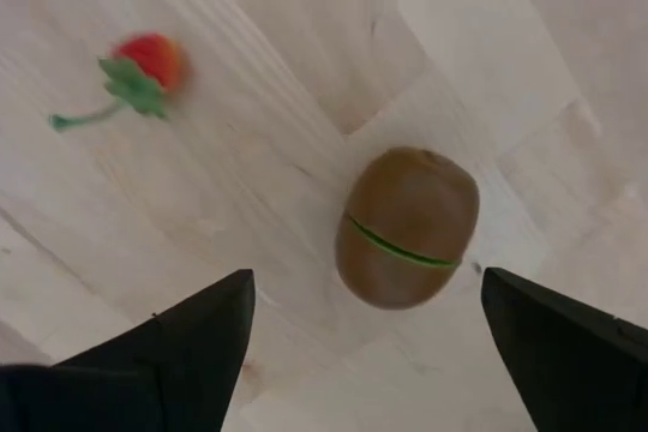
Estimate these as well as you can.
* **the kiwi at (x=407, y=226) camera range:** 15.5 centimeters
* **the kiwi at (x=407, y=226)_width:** 5.5 centimeters
